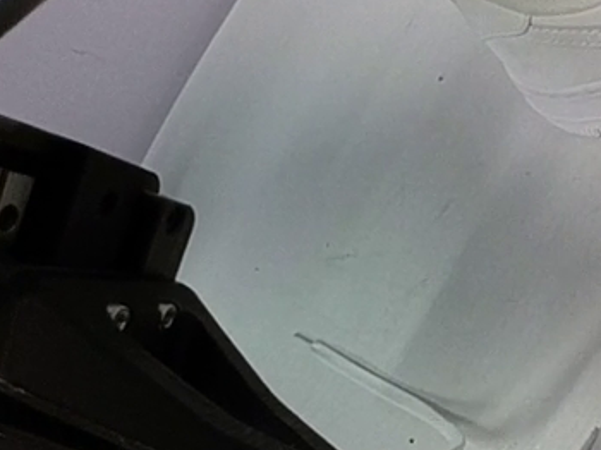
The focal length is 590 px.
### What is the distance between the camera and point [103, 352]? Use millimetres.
Approximately 100 mm

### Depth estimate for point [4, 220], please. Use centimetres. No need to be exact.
Approximately 11 cm

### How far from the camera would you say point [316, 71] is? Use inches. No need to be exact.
Approximately 17 in

